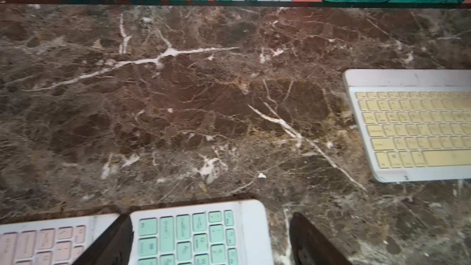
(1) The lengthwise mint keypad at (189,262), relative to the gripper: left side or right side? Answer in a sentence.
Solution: Horizontally, the lengthwise mint keypad at (189,262) is offset from the gripper to the left.
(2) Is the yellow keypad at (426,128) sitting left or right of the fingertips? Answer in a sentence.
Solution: Aligning the TCP with the yellow keypad at (426,128) requires a shift to the right.
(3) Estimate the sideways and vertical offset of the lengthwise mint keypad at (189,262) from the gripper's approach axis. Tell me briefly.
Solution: Go 2.0 cm left and 12.8 cm down.
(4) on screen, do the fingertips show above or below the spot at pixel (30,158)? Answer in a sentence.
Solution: In the picture, the fingertips are below the spot at pixel (30,158).
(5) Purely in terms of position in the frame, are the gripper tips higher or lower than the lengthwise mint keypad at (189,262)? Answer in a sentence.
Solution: In the frame, the gripper tips appear higher than the lengthwise mint keypad at (189,262).
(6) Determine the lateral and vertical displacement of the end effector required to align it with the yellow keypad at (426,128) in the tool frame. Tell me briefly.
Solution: Move 30.0 cm right and 5.7 cm down.
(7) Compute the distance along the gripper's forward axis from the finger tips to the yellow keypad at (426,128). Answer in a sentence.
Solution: The approach depth from the fingertips to the yellow keypad at (426,128) is about 17.3 cm.
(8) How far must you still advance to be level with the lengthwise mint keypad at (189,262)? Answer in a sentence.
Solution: The approach depth from the fingertips to the lengthwise mint keypad at (189,262) is about 5.2 cm.
